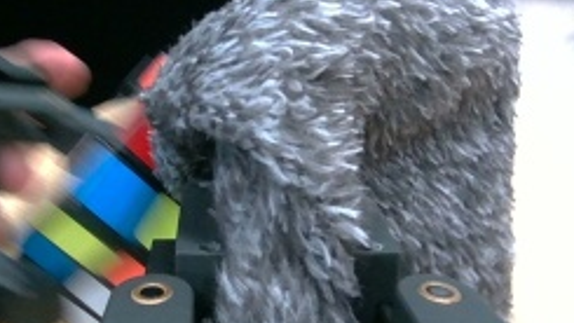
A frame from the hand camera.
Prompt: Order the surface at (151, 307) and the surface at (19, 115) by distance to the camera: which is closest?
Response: surface at (151, 307)

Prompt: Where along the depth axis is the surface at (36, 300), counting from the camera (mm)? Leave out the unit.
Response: 120

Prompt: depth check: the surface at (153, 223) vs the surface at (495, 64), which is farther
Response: surface at (153, 223)

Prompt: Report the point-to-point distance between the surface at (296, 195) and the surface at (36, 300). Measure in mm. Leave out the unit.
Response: 81

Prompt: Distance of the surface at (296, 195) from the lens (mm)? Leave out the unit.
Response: 81

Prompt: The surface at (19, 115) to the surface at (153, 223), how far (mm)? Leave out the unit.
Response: 69

